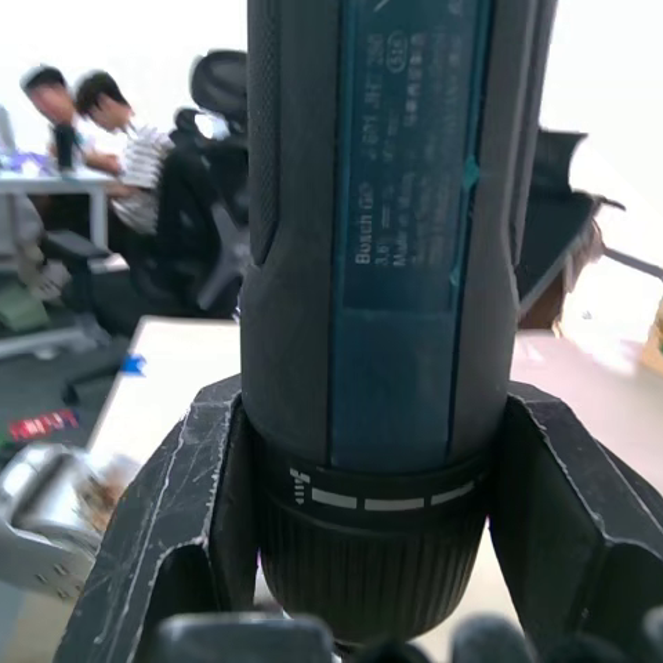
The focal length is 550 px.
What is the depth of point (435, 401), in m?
0.065
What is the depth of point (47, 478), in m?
0.232
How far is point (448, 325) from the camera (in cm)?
6.3
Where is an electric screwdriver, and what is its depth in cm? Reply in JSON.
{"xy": [392, 107], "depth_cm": 5.7}
